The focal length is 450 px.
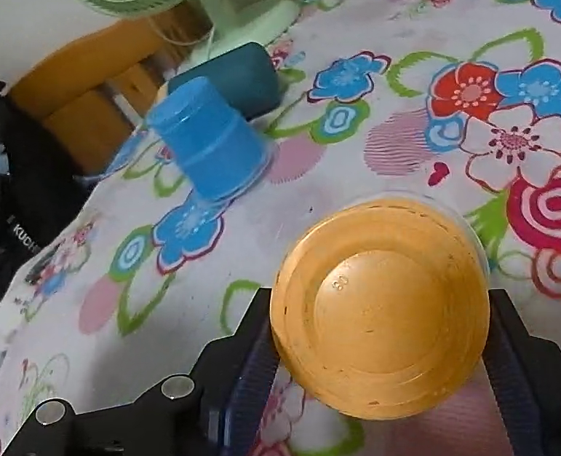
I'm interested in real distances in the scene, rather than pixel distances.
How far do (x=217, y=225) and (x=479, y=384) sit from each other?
0.714ft

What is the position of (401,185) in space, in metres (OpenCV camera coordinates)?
(0.071, -0.025, 0.255)

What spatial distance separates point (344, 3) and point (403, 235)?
1.622 ft

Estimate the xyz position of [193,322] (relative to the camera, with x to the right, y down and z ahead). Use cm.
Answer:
(-5.6, 5.9, 27.6)

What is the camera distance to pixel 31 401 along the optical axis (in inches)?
12.60

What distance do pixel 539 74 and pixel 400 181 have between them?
0.411ft

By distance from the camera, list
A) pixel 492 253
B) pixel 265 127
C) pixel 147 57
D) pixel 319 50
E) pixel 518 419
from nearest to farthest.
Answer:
pixel 518 419
pixel 492 253
pixel 265 127
pixel 319 50
pixel 147 57

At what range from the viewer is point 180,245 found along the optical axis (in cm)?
33.7

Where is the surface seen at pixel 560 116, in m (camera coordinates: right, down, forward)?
(0.162, -0.064, 0.219)

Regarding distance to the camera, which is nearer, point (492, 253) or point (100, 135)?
point (492, 253)

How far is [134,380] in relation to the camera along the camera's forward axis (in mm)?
272

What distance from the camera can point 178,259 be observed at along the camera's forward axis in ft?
1.07

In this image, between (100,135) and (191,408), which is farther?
(100,135)

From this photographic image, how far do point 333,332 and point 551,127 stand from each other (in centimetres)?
20.2

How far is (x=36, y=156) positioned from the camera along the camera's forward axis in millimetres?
921

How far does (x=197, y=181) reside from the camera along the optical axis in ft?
1.09

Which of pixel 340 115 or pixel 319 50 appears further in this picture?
pixel 319 50

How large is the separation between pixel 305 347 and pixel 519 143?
0.19 m

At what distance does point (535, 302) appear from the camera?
16.8cm

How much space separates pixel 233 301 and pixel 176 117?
128 millimetres

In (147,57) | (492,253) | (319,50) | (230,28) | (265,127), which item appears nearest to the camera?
(492,253)

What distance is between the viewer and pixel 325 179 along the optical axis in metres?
0.29

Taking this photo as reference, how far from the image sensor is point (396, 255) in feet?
0.34
